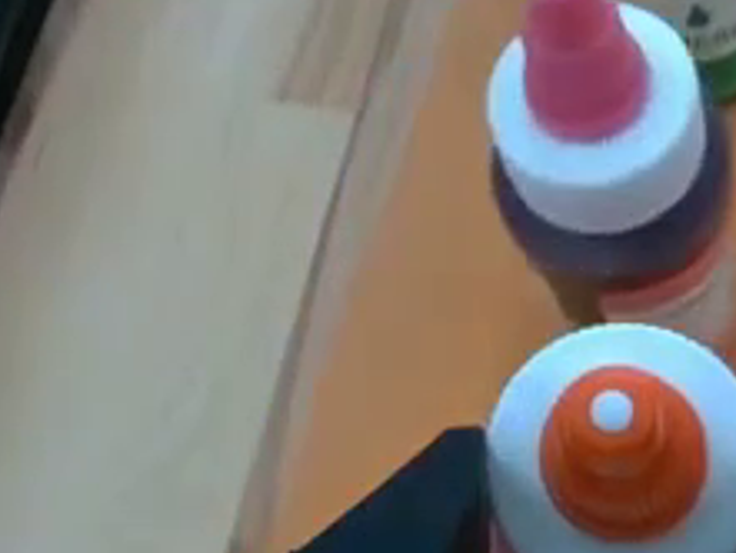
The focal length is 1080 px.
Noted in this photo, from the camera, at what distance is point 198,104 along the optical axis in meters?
0.270

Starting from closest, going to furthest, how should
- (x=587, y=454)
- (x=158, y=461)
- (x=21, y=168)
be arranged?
(x=587, y=454), (x=158, y=461), (x=21, y=168)

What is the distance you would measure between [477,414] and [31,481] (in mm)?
101

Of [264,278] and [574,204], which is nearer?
[574,204]

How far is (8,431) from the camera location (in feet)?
0.841

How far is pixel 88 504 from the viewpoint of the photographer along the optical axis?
0.799 feet

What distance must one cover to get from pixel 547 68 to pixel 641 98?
13 millimetres

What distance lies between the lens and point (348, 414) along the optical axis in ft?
0.756

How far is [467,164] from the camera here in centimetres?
24.1

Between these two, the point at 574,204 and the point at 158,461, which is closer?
the point at 574,204

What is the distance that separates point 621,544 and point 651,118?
2.36 inches

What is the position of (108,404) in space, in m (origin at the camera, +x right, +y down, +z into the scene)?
(-0.056, 0.029, 0.250)

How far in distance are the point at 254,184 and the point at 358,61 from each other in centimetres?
3.8

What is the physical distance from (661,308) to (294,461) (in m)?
0.100

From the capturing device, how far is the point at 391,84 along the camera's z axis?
0.837 feet

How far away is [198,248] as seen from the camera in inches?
10.10

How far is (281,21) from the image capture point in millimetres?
272

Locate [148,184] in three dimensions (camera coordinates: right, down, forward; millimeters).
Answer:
(-51, -22, 267)

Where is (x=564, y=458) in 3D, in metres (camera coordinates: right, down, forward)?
(0.017, 0.016, 0.092)

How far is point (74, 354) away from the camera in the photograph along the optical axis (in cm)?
25.8

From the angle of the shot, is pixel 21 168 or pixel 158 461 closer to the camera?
pixel 158 461

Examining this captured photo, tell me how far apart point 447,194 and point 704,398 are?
0.150 meters

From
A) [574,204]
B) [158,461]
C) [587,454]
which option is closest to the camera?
[587,454]
